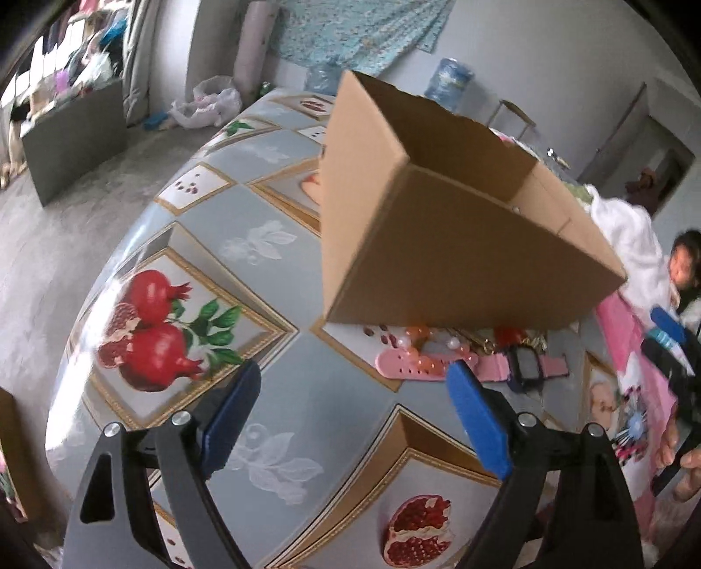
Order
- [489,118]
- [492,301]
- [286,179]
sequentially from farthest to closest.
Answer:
[489,118] > [286,179] > [492,301]

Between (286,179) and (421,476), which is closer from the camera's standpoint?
(421,476)

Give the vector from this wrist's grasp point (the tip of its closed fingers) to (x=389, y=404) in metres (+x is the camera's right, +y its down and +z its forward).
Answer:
(0.023, 0.032, 0.024)

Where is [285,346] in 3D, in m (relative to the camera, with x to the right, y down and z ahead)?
(-0.039, 0.030, 0.155)

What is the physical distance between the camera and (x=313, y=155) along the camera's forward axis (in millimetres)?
288

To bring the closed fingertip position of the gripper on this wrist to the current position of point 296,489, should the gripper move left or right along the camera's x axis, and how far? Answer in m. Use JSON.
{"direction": "left", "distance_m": 0.028}

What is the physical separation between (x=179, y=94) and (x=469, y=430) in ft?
5.888

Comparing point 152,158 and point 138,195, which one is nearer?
point 138,195

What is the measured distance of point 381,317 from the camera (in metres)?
0.173

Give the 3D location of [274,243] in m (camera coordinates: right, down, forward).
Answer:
(-0.058, -0.040, 0.196)

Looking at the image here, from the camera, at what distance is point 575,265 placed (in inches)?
5.33

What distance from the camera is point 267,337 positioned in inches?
6.09

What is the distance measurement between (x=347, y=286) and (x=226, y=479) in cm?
12.2

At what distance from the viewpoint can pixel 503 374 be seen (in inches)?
7.21

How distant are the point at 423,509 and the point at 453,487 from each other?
2.6cm

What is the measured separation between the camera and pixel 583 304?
7.71 inches

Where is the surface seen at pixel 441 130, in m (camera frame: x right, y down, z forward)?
(0.107, -0.196, 0.264)

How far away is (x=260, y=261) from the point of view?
0.182 metres

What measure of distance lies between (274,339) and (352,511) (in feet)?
0.361

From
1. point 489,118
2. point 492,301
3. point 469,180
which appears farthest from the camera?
point 489,118

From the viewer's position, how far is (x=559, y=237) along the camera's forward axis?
0.112m

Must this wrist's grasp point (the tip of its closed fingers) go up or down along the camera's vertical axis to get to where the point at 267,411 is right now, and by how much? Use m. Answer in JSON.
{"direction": "down", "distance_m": 0.028}

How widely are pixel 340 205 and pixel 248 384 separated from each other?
0.116m

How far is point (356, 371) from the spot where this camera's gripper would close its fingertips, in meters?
0.032

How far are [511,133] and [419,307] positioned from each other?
2407 millimetres

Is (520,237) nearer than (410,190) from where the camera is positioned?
No

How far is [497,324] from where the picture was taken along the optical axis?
0.208 metres
